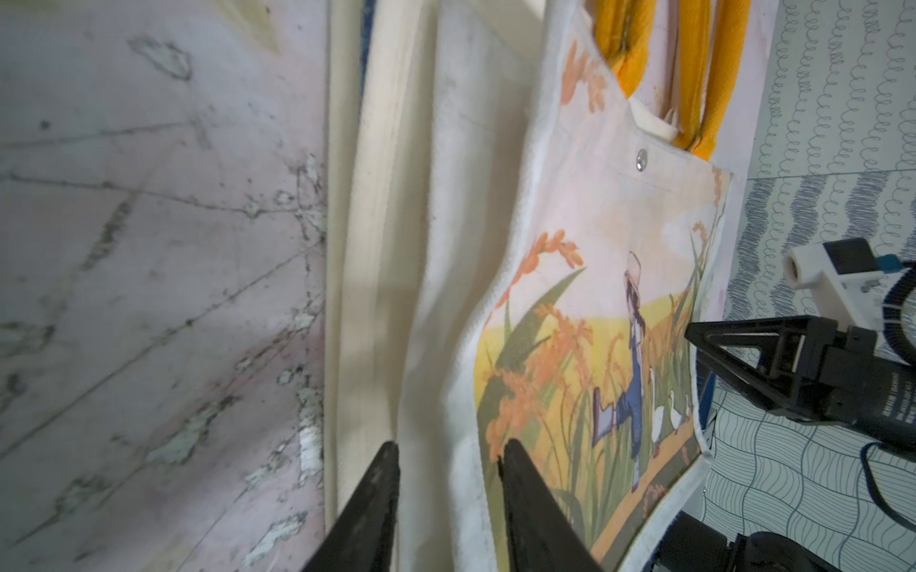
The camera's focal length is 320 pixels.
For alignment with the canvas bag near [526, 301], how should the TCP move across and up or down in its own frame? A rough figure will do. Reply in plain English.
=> 3 centimetres to the right and 2 centimetres up in the gripper's own frame.
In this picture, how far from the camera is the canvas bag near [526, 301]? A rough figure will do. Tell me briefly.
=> I'd estimate 13 centimetres.
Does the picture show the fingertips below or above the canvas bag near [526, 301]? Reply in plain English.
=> The fingertips appear below the canvas bag near [526, 301] in the picture.
